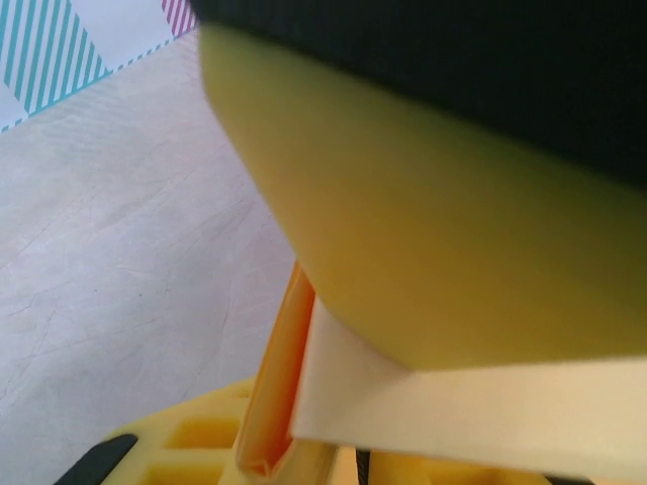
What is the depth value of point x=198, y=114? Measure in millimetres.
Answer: 300mm
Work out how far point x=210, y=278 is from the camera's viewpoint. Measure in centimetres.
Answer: 19.1cm
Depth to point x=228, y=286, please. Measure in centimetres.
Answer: 18.7cm
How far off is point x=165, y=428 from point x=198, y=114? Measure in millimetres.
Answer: 276mm
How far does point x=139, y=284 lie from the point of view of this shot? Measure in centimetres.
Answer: 19.5cm
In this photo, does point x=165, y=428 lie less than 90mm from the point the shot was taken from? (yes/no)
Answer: yes
